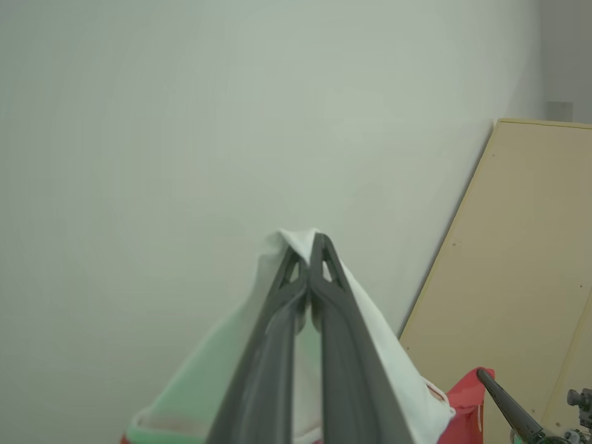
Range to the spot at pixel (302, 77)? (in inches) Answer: 24.8 inches
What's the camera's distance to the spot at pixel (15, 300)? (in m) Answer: 0.451 metres
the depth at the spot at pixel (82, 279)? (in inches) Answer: 20.2 inches
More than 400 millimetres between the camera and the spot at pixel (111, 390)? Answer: Yes
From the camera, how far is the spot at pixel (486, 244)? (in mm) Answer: 1074 millimetres
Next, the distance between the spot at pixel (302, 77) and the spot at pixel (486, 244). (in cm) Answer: 89.5 centimetres
